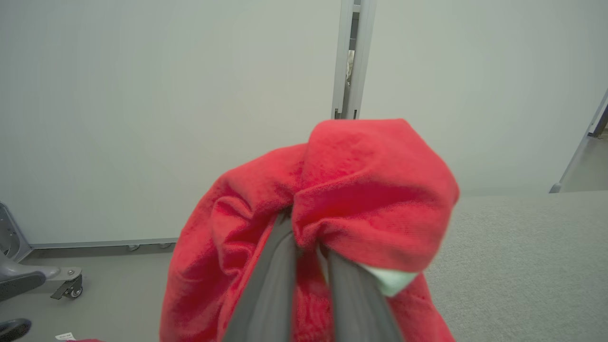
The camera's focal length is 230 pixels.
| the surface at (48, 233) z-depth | 68.3 cm |
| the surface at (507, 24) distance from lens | 63.7 cm |
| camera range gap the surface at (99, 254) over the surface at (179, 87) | 19.2 cm |
